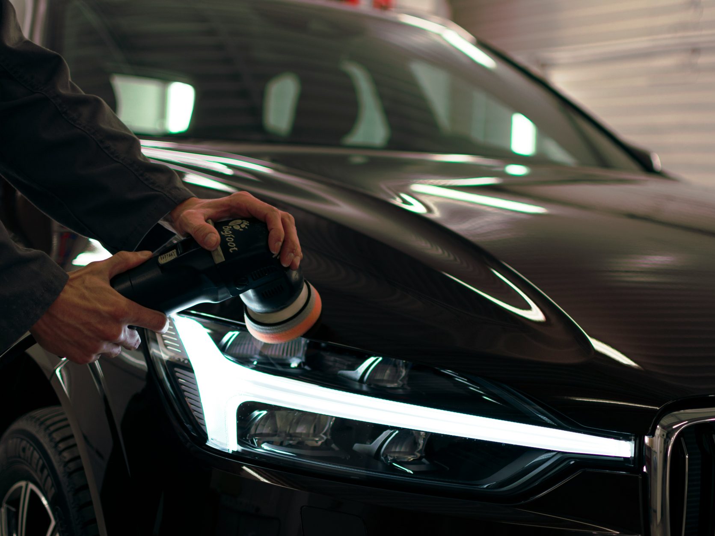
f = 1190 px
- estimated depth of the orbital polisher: 1.3m
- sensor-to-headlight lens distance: 1.3m
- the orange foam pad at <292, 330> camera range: 1.3m
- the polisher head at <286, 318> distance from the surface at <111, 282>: 0.2m
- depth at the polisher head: 1.3m
